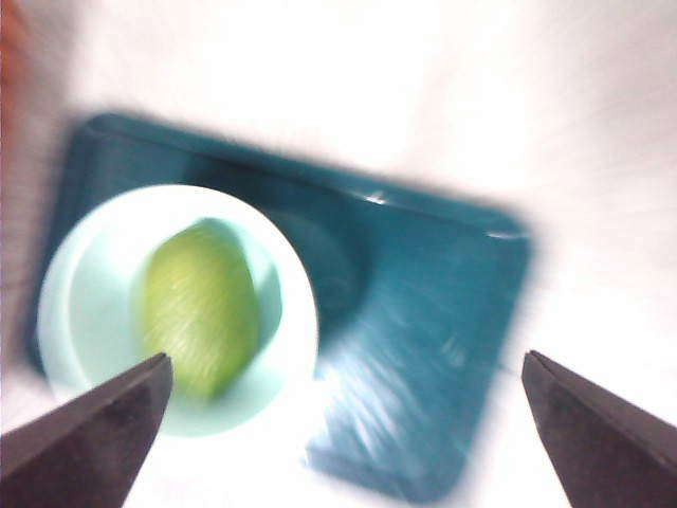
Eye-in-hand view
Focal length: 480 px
width across the smooth dull-green avocado at pixel (198, 304)	5.0 centimeters
the smooth dull-green avocado at pixel (198, 304) estimated length	7.8 centimeters
real distance the smooth dull-green avocado at pixel (198, 304) to the bowl at pixel (88, 336)	5.4 centimeters
estimated depth of the bowl at pixel (88, 336)	21.2 centimeters
